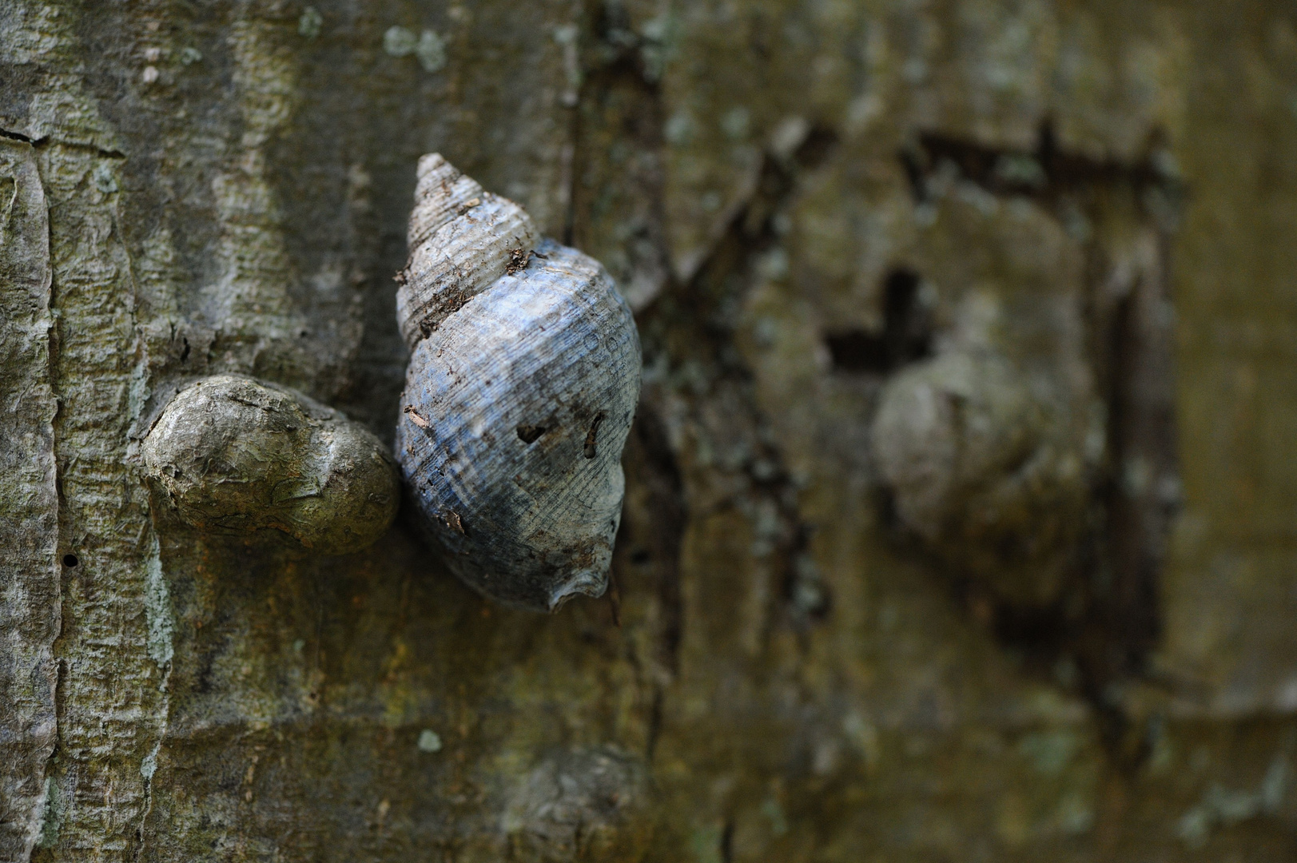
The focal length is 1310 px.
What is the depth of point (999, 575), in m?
0.237
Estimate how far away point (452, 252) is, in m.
0.184
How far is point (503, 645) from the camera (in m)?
0.206
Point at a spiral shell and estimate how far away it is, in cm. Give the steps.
Pixel: (512, 396)
Endpoints: (443, 158), (547, 610)
Size in pixels = √((547 − 443)² + (610 − 158)²) = 464 px
Real size ≈ 6.4 cm
Depth = focal length × real size / size in pixels = 1310 × 6.4 / 464 = 18.1 cm
